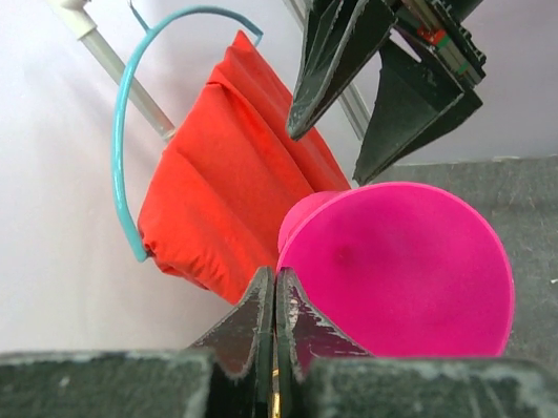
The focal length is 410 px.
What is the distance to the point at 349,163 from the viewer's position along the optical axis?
87.9cm

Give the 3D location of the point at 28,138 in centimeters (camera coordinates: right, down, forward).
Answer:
(-28.3, -8.0, 46.5)

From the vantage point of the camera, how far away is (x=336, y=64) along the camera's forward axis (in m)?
0.202

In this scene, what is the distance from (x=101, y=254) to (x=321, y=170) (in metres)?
0.311

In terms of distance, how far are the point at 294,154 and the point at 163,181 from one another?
0.691 ft

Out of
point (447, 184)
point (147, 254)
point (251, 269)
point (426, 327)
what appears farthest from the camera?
point (447, 184)

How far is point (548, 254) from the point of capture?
52.4 cm

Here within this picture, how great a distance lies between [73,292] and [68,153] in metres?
0.169

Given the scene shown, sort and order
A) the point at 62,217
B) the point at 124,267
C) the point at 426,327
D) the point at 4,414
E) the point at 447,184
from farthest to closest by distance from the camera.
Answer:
the point at 447,184
the point at 124,267
the point at 62,217
the point at 426,327
the point at 4,414

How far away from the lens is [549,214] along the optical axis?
56.6cm

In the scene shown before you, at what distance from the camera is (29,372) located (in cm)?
3.3

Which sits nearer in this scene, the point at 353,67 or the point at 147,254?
the point at 353,67

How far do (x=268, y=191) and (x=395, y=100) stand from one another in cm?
23.2

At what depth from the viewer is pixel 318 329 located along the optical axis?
0.089 meters

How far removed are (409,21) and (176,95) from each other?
42.9 centimetres

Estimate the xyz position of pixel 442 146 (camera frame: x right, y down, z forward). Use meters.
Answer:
(0.318, -0.121, 0.794)

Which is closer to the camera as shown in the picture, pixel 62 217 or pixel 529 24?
pixel 62 217

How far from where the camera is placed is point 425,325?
0.161 meters

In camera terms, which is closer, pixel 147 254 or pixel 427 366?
pixel 427 366

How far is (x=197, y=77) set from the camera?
1.979 feet

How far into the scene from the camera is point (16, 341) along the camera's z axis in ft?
1.519

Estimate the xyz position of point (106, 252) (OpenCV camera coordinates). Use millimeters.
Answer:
(-220, 56, 523)

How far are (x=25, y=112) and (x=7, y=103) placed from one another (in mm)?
19
